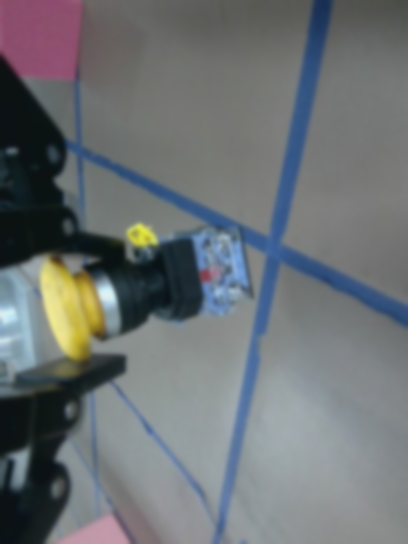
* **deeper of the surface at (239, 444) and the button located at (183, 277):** surface at (239, 444)
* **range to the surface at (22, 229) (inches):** 4
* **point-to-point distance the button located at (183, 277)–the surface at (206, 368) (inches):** 6
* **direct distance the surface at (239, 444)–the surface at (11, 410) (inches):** 9
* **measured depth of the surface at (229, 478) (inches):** 12
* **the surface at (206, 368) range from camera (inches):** 11
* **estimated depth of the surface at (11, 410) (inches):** 3
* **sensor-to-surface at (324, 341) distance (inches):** 8
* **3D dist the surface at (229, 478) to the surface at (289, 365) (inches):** 5
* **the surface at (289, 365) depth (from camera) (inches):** 9
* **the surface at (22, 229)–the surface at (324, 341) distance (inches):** 6
